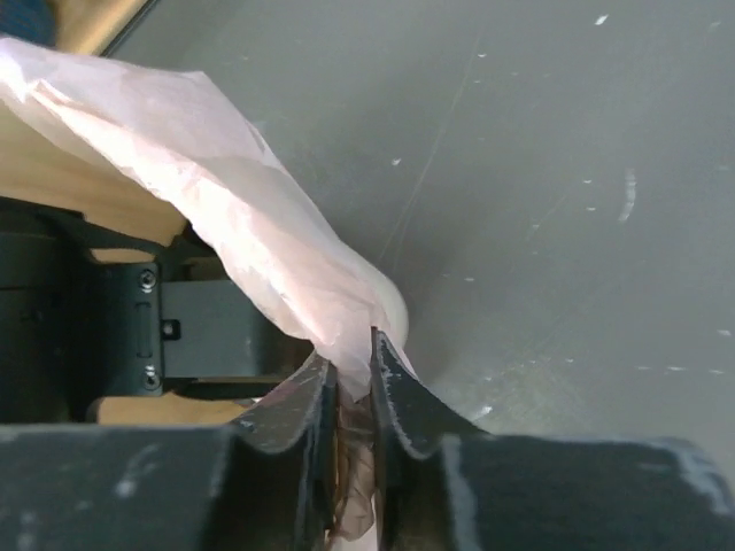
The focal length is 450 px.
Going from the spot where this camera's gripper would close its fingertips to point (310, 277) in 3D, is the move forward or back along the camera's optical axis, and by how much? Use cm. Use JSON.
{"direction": "back", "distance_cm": 2.5}

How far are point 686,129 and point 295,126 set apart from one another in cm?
30.4

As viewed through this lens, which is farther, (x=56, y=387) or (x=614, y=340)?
(x=614, y=340)

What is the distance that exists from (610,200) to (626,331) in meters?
0.100

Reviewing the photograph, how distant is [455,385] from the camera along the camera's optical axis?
365 millimetres

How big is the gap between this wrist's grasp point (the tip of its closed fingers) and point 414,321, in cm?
22.7

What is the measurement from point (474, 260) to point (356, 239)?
0.099 metres

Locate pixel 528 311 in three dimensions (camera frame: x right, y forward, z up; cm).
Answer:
(12.7, 35.2, -2.5)

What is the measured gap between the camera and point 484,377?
1.182 ft

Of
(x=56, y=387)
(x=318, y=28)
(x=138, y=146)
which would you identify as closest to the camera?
(x=138, y=146)

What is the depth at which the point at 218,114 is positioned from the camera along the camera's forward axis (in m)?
0.146

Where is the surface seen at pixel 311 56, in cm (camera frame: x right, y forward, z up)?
(-4.8, 38.6, 19.2)

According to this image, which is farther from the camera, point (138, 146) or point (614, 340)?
point (614, 340)

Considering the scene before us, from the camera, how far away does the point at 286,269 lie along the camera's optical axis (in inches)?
4.81

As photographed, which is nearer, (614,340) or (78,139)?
(78,139)

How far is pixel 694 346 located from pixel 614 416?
77mm

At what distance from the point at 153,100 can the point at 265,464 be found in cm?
13.0

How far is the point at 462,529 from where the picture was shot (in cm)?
2.9

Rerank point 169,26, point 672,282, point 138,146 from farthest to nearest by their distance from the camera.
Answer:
point 169,26, point 672,282, point 138,146

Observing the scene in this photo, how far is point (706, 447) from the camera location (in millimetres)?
327

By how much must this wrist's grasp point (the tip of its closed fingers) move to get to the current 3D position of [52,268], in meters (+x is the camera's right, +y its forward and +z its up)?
(-0.104, 0.003, 0.024)

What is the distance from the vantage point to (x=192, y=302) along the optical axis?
16.5 centimetres

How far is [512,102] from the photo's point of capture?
1.153 feet

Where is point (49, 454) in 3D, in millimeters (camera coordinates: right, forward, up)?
(-23, 32, -13)

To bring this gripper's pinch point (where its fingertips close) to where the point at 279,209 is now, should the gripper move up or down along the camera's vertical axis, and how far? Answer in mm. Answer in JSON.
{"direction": "up", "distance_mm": 41}

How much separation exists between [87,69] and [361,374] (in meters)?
0.119

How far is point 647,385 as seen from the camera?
1.099 ft
